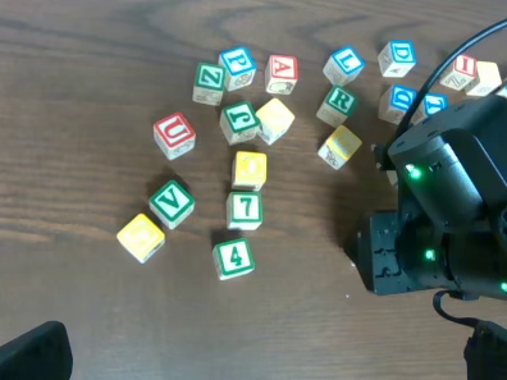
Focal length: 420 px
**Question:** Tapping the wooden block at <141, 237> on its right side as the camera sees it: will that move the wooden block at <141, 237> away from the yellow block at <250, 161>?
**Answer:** yes

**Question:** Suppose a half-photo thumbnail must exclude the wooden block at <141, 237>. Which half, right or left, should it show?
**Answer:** right

